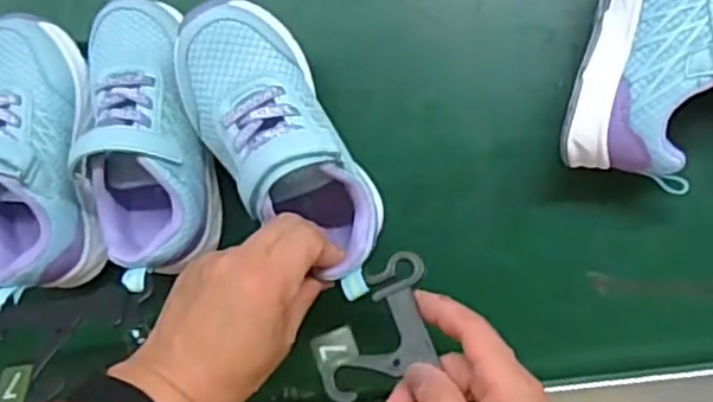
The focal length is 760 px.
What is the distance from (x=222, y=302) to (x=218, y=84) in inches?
4.62

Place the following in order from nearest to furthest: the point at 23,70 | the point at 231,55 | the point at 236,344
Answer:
the point at 236,344
the point at 231,55
the point at 23,70

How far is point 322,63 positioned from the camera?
45.7 centimetres

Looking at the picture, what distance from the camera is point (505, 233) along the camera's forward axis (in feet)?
1.488

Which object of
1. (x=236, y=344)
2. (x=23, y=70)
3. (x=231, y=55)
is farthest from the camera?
(x=23, y=70)

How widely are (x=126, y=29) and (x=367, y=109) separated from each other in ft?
0.487

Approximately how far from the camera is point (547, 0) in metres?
0.447

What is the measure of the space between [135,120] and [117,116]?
13 millimetres

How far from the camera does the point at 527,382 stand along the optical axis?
34.9 centimetres

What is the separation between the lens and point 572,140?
39.2cm

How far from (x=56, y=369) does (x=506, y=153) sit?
0.912 ft

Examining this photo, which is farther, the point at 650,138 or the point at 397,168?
the point at 397,168

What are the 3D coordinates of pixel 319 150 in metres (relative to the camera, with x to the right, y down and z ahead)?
(-0.019, -0.025, 0.377)

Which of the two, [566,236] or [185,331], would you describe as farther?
[566,236]

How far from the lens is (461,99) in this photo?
455mm

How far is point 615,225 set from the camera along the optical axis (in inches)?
17.60

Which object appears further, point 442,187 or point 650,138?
point 442,187

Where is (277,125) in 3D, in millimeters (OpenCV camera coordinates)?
(-41, -39, 392)

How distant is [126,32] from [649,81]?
28.8 centimetres

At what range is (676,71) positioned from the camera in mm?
375

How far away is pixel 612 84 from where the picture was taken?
0.384 meters

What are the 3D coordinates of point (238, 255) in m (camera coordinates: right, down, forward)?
(-0.057, 0.026, 0.367)

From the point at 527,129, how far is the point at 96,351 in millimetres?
273
